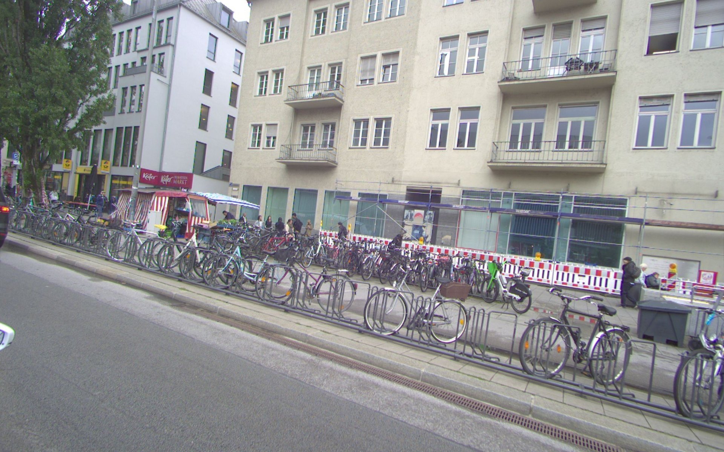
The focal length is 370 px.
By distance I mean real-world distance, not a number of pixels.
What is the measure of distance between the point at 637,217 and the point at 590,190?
2.14m

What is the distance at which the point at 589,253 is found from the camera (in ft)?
54.9

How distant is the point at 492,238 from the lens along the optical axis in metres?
19.8

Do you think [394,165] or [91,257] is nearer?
[91,257]

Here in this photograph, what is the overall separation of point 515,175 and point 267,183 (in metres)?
17.0

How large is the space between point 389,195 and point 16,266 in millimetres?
17288

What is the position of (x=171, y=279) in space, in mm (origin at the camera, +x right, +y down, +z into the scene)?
(-3889, 850, 7509)

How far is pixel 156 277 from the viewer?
7.45 meters

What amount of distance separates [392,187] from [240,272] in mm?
16037

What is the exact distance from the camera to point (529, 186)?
18.3m

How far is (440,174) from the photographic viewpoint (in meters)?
20.6

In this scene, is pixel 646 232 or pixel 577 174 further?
pixel 577 174

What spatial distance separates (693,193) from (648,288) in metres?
5.93

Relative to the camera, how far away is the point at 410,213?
21456 millimetres

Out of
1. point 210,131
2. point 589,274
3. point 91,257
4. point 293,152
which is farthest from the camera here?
point 210,131

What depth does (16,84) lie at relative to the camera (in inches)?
897

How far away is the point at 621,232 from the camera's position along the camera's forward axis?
16.1 meters

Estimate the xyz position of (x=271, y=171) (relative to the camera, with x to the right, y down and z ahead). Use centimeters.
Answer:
(-674, -452, 2716)

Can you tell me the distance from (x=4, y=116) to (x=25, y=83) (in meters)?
2.76

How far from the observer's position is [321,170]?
24.8 metres

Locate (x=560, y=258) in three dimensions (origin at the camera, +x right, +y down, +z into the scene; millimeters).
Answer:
(9169, 993, 17308)

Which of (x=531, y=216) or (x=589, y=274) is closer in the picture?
(x=589, y=274)

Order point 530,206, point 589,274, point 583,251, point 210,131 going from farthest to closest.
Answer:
point 210,131
point 530,206
point 583,251
point 589,274
